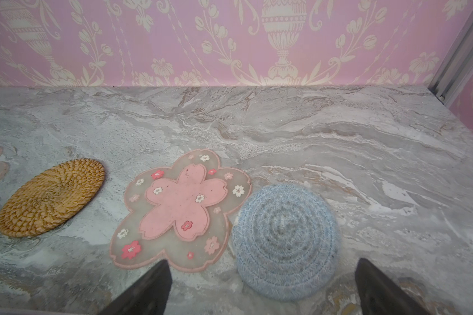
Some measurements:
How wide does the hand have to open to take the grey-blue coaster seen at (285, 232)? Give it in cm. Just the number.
10.2
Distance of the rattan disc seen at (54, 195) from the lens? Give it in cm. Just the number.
23.1
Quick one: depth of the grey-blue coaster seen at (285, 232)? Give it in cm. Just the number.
18.7
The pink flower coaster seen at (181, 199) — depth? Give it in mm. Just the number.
221
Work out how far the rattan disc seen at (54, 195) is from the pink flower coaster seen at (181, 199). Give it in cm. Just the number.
16.1
